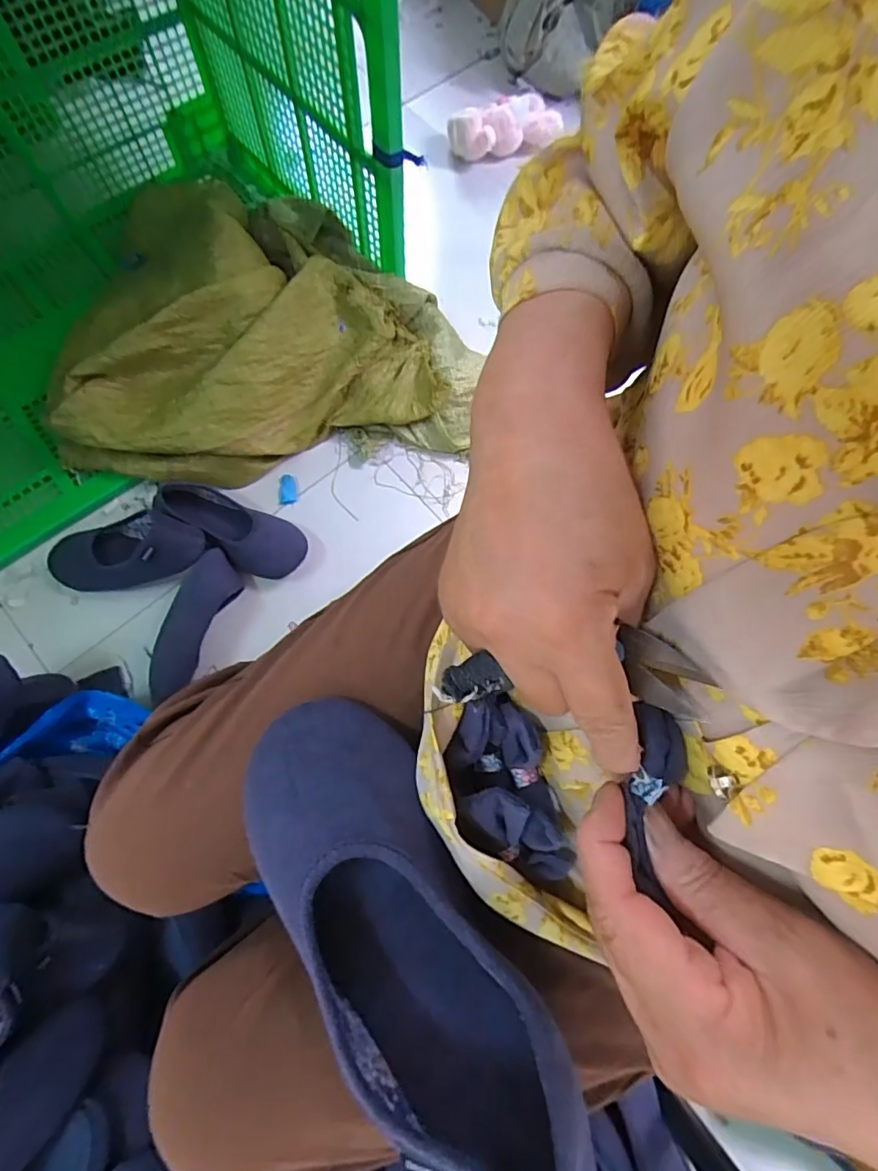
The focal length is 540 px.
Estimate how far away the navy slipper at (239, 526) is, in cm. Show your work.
Edge pixels: (154, 499), (302, 563)
Actual size across the line of sight ≈ 25.1 cm
Apparent size = √((302 - 154)² + (563 - 499)²) = 161 px
Distance = focal length × actual size / apparent size = 540 × 25.1 / 161 = 84.2 cm
